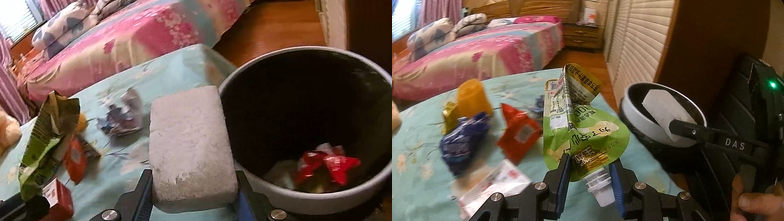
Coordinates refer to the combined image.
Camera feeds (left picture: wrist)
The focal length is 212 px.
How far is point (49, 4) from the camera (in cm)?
196.3
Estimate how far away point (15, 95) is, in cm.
176.5
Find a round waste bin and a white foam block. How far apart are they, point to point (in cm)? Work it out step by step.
Round waste bin: pixel (312, 114), depth ≈ 23.9 cm
White foam block: pixel (191, 149), depth ≈ 11.1 cm
Offset in the image plane ≈ 15.7 cm
Depth offset = 23.9 - 11.1 = 12.8 cm
Distance = √(offset in the image plane² + depth offset²) = √(15.7² + 12.8²) = 20.3 cm
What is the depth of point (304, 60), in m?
0.210
